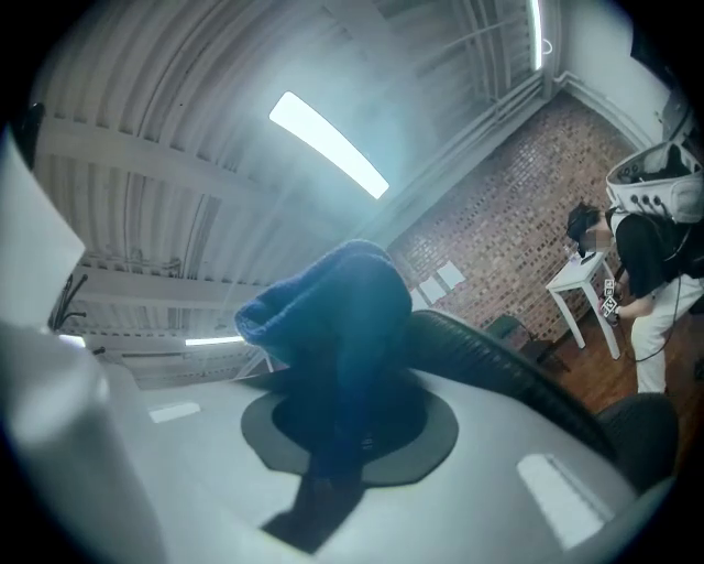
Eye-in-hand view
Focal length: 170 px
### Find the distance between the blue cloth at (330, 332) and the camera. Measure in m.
Approx. 0.09m.

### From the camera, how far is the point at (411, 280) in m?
Approx. 2.11m.

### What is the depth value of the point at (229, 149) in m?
Approx. 0.98m.

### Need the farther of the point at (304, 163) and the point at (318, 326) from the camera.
The point at (304, 163).

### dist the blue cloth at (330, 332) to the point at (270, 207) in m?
Approx. 1.70m.

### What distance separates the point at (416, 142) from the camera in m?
Approx. 1.70m.

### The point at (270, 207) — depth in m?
Approx. 1.42m.

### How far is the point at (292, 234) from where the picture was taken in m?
Approx. 2.15m.

